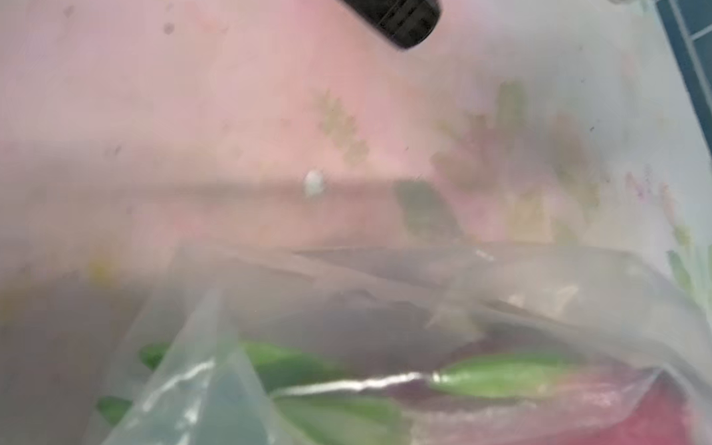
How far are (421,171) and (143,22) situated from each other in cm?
12.9

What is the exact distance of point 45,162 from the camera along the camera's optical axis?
0.420 ft

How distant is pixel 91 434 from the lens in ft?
0.379

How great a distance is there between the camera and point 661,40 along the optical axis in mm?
502

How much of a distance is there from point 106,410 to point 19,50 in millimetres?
101

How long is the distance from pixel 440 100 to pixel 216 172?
0.134 metres

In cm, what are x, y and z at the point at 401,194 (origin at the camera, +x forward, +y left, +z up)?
(20.6, -2.0, 1.1)

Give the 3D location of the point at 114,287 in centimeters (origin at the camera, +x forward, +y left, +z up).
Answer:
(12.9, 7.1, -1.8)

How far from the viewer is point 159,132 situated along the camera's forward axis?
5.89 inches

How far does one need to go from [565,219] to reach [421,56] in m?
0.135

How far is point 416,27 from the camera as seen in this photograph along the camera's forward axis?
0.221 metres

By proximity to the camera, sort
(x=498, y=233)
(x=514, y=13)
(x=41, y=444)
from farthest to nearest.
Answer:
1. (x=514, y=13)
2. (x=498, y=233)
3. (x=41, y=444)

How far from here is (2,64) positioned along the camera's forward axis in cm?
12.9

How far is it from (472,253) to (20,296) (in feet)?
0.594

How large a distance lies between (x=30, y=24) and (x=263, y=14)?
83mm

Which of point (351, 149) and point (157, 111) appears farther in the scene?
point (351, 149)

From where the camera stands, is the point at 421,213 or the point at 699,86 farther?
the point at 699,86

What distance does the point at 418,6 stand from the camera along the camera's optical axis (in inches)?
8.39

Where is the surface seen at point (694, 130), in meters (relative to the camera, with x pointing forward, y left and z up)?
(0.491, -0.365, 0.091)

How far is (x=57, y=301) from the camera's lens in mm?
120

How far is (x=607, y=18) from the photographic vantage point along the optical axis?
0.423m

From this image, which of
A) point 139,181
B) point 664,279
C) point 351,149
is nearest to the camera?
point 139,181
